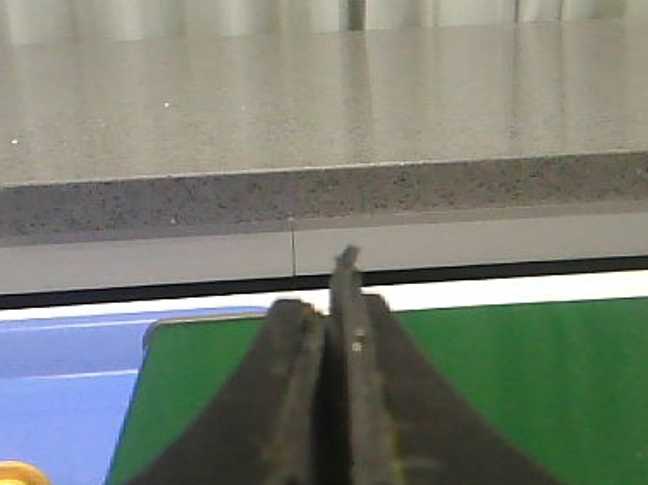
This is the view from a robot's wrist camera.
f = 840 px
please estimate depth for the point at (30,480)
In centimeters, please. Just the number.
40.1

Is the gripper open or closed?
The gripper appears to be closed.

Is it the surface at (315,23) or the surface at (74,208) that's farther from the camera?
surface at (315,23)

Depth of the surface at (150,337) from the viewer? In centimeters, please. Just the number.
43.2

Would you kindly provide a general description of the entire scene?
A dark gripper extends upward from the bottom of the view, in front of a green surface with a blue area to its left. Behind these is a glossy, speckled grey counter with a pale panel beneath its edge. Part of a rounded yellow-orange object is visible in the lower left corner.

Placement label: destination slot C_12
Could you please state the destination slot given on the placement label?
Slot C_12

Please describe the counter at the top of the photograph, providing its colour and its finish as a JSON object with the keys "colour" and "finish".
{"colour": "grey", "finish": "glossy and speckled"}

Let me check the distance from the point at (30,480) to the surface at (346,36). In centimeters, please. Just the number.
81.2

